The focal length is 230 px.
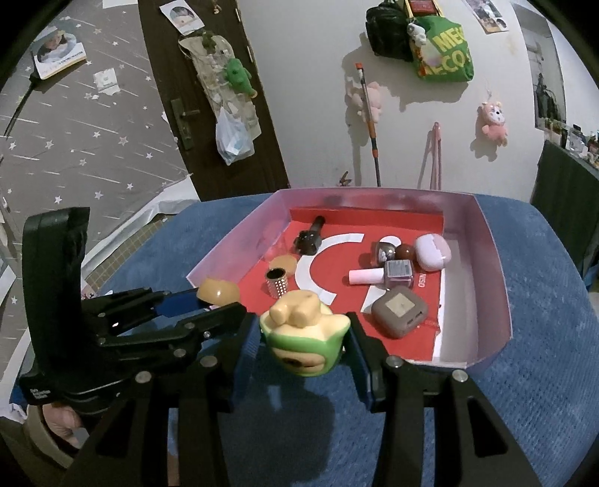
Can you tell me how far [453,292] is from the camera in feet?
0.72

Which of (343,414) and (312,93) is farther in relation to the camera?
(312,93)

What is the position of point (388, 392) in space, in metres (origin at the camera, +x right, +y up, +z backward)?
(0.029, -0.044, -0.063)

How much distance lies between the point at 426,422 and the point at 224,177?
1232mm

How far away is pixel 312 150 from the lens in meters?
1.45

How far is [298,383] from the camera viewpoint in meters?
0.19

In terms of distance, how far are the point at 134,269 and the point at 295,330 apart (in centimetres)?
53.7

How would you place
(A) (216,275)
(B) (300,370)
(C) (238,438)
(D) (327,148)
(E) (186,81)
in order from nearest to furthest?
(B) (300,370)
(C) (238,438)
(A) (216,275)
(E) (186,81)
(D) (327,148)

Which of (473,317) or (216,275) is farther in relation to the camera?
(216,275)

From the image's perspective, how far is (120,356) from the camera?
0.279 ft

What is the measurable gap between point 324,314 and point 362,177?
1508 millimetres

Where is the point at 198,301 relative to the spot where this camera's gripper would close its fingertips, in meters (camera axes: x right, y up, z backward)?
(-0.087, 0.002, -0.049)

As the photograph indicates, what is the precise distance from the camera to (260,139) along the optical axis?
131.7 cm

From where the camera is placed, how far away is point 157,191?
2.403 feet

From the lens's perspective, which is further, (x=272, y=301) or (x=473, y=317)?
(x=272, y=301)

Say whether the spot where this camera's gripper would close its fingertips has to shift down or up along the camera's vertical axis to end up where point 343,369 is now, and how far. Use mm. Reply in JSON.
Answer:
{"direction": "down", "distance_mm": 65}

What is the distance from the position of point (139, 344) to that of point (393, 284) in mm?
240

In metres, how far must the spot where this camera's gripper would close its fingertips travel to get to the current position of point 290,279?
0.18

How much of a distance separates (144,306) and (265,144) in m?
1.47

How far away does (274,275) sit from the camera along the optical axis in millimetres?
280

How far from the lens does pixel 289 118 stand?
4.387 ft

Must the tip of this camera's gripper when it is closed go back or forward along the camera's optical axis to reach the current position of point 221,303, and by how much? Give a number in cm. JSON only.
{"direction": "forward", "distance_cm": 3.4}

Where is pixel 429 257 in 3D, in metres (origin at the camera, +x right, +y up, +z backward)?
(0.151, 0.004, -0.238)

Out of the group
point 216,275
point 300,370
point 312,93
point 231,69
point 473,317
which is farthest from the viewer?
point 312,93

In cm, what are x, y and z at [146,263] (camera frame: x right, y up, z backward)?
(-36.7, -0.7, -45.9)

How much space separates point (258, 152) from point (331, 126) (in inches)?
19.56

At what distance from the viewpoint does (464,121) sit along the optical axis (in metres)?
0.87
